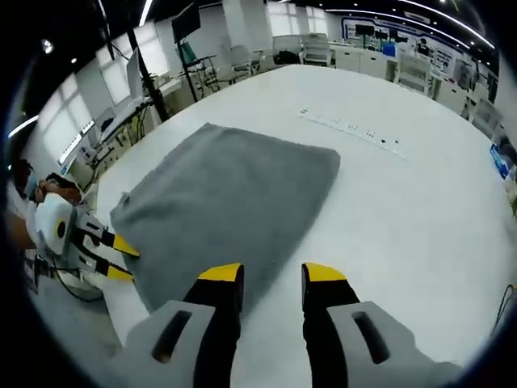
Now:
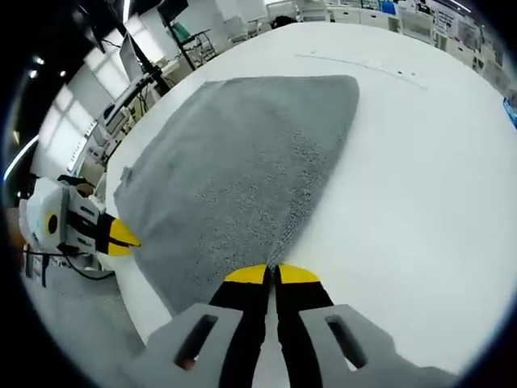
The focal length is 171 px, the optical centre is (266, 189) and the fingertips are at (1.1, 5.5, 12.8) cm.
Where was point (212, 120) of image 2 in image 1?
[207, 170]
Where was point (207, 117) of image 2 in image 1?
[202, 167]
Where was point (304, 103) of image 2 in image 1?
[288, 172]
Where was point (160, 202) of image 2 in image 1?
[154, 233]
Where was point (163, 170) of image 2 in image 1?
[158, 207]
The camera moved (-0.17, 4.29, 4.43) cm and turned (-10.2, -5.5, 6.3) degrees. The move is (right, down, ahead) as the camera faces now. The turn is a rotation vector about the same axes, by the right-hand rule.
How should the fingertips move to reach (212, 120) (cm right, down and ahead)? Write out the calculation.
Same point in image 1: (207, 170)
Lens distortion: too large to triangulate
Depth ~ 23.0 cm
Right of the camera ~ -8.0 cm
Down from the camera ~ -10.3 cm
From the fingertips = (right, down, depth) - fingertips = (-8.0, -10.3, 23.0) - (1.1, 5.5, 12.8) = (-9.1, -15.8, 10.2) cm
Between the fingers? no
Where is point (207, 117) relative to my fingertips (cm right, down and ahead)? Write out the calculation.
Same point in image 1: (202, 167)
Lens distortion: too large to triangulate
Depth ~ 23.9 cm
Right of the camera ~ -9.2 cm
Down from the camera ~ -11.3 cm
From the fingertips = (right, down, depth) - fingertips = (-9.2, -11.3, 23.9) - (1.1, 5.5, 12.8) = (-10.3, -16.8, 11.1) cm
Between the fingers? no
